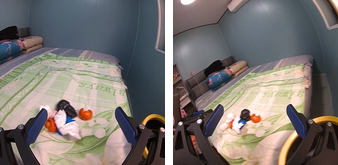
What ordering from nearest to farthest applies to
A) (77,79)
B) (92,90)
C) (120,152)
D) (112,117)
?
1. (120,152)
2. (112,117)
3. (92,90)
4. (77,79)

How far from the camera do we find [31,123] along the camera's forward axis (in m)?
0.072

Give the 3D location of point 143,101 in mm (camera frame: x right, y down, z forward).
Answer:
(700, 215, 782)

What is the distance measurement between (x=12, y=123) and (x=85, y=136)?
1.139 feet

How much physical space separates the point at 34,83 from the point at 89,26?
1.497 metres

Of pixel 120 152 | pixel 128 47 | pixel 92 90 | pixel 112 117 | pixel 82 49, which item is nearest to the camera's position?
pixel 120 152

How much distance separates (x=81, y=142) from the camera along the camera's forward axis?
26.7 centimetres

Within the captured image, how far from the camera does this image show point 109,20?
49.50 inches

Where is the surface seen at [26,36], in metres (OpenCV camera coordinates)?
(-1.498, -1.261, 1.722)

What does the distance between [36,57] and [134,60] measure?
164.8 cm

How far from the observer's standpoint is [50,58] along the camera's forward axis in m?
1.029

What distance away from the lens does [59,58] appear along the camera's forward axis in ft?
3.364

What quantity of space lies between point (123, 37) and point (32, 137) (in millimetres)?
1793

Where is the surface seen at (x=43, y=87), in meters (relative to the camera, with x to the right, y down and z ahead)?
(-0.270, 0.030, 0.550)

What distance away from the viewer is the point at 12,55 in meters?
1.072

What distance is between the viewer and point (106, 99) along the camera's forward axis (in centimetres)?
49.1

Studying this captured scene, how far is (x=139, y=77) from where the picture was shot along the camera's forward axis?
1049 mm

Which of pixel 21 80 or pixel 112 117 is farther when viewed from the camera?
pixel 21 80

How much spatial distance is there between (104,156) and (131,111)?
1.003 m

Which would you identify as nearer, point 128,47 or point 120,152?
point 120,152

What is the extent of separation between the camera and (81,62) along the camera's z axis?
2.988 feet

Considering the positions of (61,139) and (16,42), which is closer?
(61,139)

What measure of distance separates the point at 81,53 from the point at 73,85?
97.5cm
